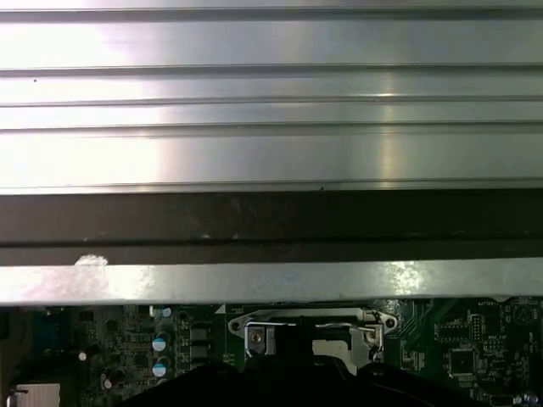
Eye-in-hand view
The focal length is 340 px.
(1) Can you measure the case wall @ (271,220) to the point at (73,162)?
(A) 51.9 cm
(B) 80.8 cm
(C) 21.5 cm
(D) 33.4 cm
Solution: (C)
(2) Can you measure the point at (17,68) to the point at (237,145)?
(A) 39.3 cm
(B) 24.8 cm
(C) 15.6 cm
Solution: (C)
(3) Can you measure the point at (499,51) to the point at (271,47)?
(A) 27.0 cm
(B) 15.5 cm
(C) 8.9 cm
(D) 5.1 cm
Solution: (B)
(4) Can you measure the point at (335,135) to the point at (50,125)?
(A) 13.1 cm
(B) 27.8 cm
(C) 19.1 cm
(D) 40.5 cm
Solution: (C)
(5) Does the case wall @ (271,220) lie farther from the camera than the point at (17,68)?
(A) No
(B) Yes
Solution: (A)
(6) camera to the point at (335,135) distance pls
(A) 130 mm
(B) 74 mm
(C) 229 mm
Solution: (C)
